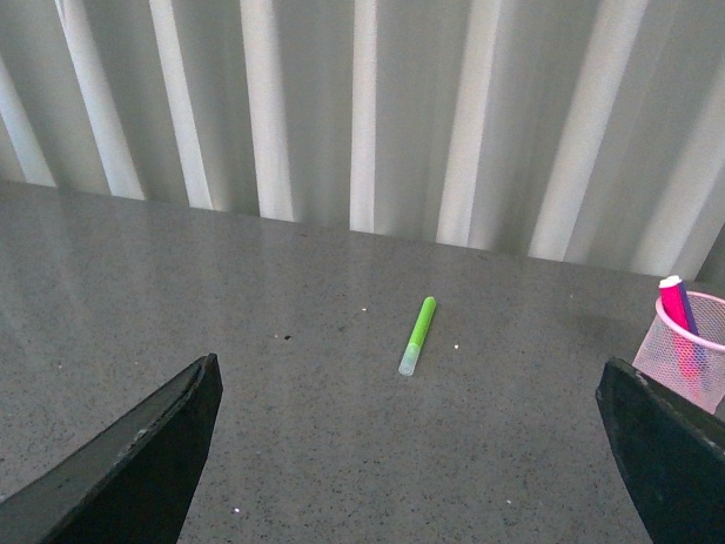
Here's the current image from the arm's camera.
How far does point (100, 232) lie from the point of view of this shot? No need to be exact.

Depth: 73 centimetres.

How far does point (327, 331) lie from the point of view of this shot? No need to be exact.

Depth: 54 centimetres.

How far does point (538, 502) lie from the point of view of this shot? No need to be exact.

Depth: 37 centimetres.

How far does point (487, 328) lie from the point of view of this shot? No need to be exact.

Depth: 55 centimetres.

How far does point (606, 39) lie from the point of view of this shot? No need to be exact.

Depth: 54 centimetres.

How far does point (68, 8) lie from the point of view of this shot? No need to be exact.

Depth: 66 centimetres.

